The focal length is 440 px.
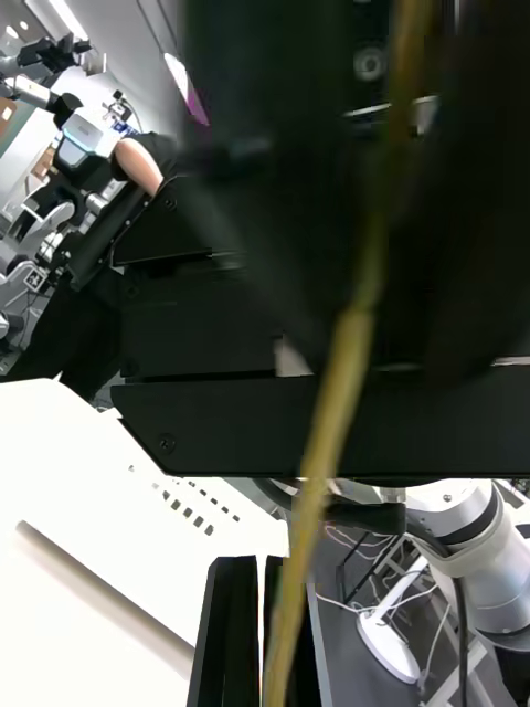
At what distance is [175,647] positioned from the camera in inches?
20.36

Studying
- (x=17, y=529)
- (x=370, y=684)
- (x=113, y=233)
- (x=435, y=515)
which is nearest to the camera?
(x=435, y=515)

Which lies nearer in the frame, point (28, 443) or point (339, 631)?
point (28, 443)

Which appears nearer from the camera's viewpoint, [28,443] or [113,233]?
[28,443]

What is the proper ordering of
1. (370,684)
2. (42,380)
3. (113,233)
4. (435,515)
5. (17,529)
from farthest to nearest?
(370,684)
(113,233)
(42,380)
(17,529)
(435,515)

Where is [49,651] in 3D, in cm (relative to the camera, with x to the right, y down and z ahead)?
(-20.5, 28.6, 41.1)

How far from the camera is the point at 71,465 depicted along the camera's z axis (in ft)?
2.315

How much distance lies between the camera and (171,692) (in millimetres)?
461

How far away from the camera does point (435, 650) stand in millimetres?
2738

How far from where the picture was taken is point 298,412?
80 mm

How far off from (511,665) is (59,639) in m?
0.404

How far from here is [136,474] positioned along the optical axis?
779 mm

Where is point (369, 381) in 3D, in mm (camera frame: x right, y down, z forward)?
(19, 5, 76)

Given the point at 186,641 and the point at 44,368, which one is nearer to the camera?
the point at 186,641

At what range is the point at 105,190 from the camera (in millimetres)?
2086

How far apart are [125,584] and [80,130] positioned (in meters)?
2.058

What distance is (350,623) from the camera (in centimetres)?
264.5

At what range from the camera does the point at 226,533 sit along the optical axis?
2.526ft

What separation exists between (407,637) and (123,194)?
308.3 centimetres

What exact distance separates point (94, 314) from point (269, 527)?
103.2 cm

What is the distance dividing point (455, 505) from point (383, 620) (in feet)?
10.040

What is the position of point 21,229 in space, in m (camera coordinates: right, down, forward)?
(-1.136, -0.588, 2.024)
